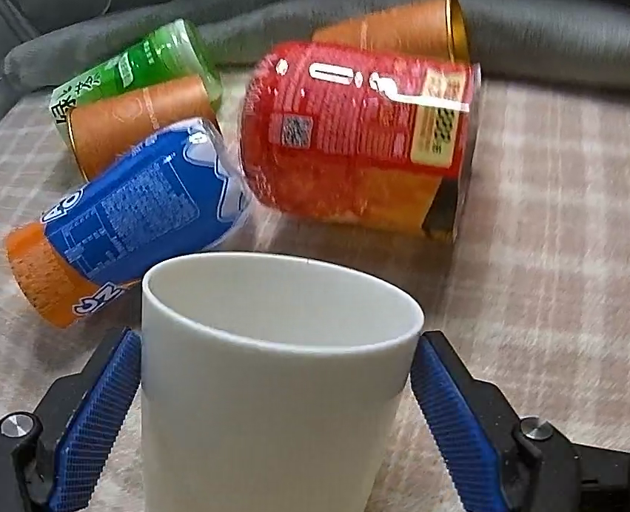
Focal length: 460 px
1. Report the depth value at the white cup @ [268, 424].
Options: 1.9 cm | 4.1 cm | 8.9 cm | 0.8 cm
8.9 cm
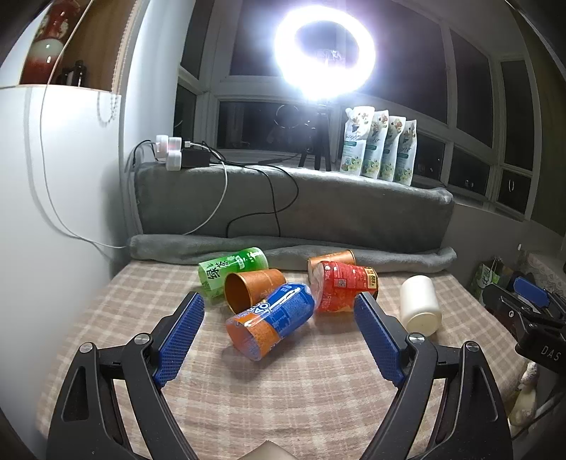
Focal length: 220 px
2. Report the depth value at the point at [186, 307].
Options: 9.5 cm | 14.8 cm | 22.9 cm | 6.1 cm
9.5 cm
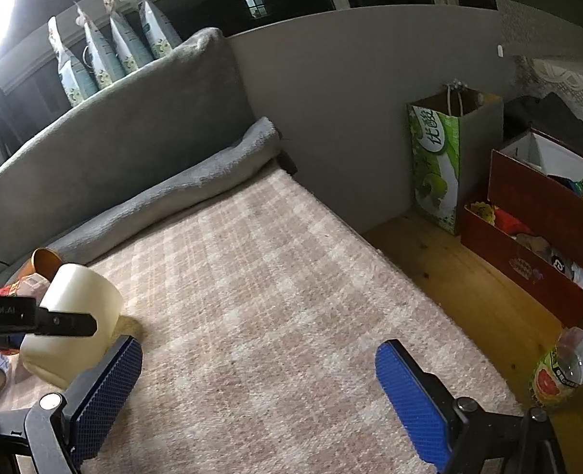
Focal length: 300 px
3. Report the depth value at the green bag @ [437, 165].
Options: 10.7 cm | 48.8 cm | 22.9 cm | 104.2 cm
48.8 cm
